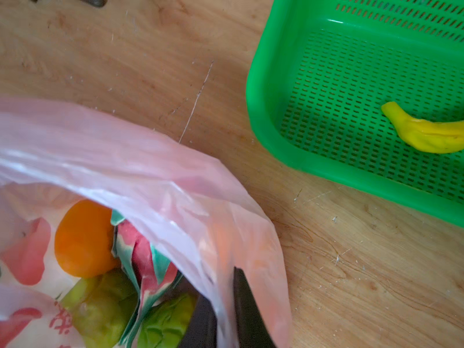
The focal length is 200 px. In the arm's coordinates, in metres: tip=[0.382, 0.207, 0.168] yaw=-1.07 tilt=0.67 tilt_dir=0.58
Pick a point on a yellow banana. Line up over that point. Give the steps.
Yellow banana: pixel (433, 137)
Spot straight below the gripper: (223, 279)
Gap right in the picture ~ 0.228 m
Gap up in the picture ~ 0.106 m
Picture right, in the arm's axes = (cos(yaw), sin(yaw)) = (cos(-1.07), sin(-1.07)) = (0.480, -0.877)
Picture up, in the arm's axes = (-sin(yaw), cos(yaw)) = (0.877, 0.480)
Move = gap right * picture right + gap up * picture up = 0.228 * (0.480, -0.877) + 0.106 * (0.877, 0.480) = (0.202, -0.149) m
New position = tip + move = (0.382, 0.207) + (0.202, -0.149) = (0.584, 0.058) m
Distance to move = sqrt(0.202**2 + (-0.149)**2) = 0.251 m
Already lined up (within 0.02 m)? 0.251 >= 0.02, so no
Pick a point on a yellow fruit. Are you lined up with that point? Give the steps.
Yellow fruit: pixel (84, 238)
Spot straight below the gripper: (223, 279)
Gap right in the picture ~ -0.135 m
Gap up in the picture ~ 0.008 m
Picture right, in the arm's axes = (cos(yaw), sin(yaw)) = (cos(-1.07), sin(-1.07)) = (0.480, -0.877)
Picture up, in the arm's axes = (-sin(yaw), cos(yaw)) = (0.877, 0.480)
Move = gap right * picture right + gap up * picture up = -0.135 * (0.480, -0.877) + 0.008 * (0.877, 0.480) = (-0.058, 0.122) m
New position = tip + move = (0.382, 0.207) + (-0.058, 0.122) = (0.324, 0.329) m
Distance to move = sqrt((-0.058)**2 + 0.122**2) = 0.135 m
Lined up (within 0.02 m)? 0.135 >= 0.02, so no
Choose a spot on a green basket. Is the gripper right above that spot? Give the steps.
Green basket: pixel (345, 56)
Spot straight below the gripper: (223, 279)
Gap right in the picture ~ 0.158 m
Gap up in the picture ~ 0.225 m
Picture right, in the arm's axes = (cos(yaw), sin(yaw)) = (cos(-1.07), sin(-1.07)) = (0.480, -0.877)
Picture up, in the arm's axes = (-sin(yaw), cos(yaw)) = (0.877, 0.480)
Move = gap right * picture right + gap up * picture up = 0.158 * (0.480, -0.877) + 0.225 * (0.877, 0.480) = (0.273, -0.031) m
New position = tip + move = (0.382, 0.207) + (0.273, -0.031) = (0.655, 0.176) m
Distance to move = sqrt(0.273**2 + (-0.031)**2) = 0.275 m
Lined up (within 0.02 m)? 0.275 >= 0.02, so no
